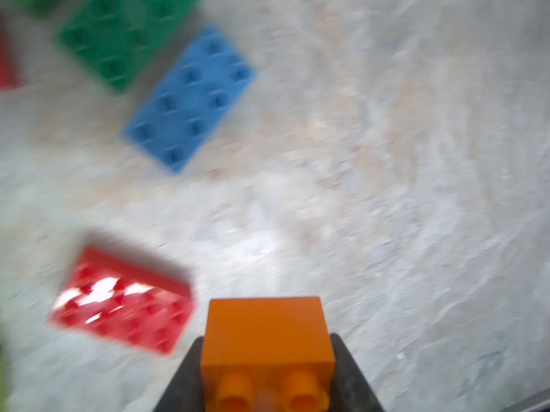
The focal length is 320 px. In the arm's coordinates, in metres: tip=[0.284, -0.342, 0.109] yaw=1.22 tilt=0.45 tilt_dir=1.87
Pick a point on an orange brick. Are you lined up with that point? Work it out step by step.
Orange brick: at (267, 330)
Where the gripper would land: (268, 345)
Offset right in the picture ≈ -0.005 m
Offset up in the picture ≈ 0.017 m
Picture right, in the arm's axes = (cos(yaw), sin(yaw)) = (cos(1.22), sin(1.22)) = (0.344, 0.939)
Picture up, in the arm's axes = (-sin(yaw), cos(yaw)) = (-0.939, 0.344)
Move = offset right · picture right + offset up · picture up = -0.005 · (0.344, 0.939) + 0.017 · (-0.939, 0.344) = (-0.018, 0.001) m
Goal = tip + move = (0.284, -0.342) + (-0.018, 0.001) = (0.266, -0.341) m
Length of the move = √((-0.018)² + 0.001²) = 0.018 m
Lined up (within 0.02 m)? 0.018 < 0.02, so yes
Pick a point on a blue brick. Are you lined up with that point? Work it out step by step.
Blue brick: at (190, 98)
Where the gripper would land: (268, 345)
Offset right in the picture ≈ -0.009 m
Offset up in the picture ≈ 0.068 m
Picture right, in the arm's axes = (cos(yaw), sin(yaw)) = (cos(1.22), sin(1.22)) = (0.344, 0.939)
Picture up, in the arm's axes = (-sin(yaw), cos(yaw)) = (-0.939, 0.344)
Move = offset right · picture right + offset up · picture up = -0.009 · (0.344, 0.939) + 0.068 · (-0.939, 0.344) = (-0.067, 0.015) m
Goal = tip + move = (0.284, -0.342) + (-0.067, 0.015) = (0.217, -0.327) m
Length of the move = √((-0.067)² + 0.015²) = 0.069 m
Lined up (within 0.02 m)? 0.069 ≥ 0.02, so no
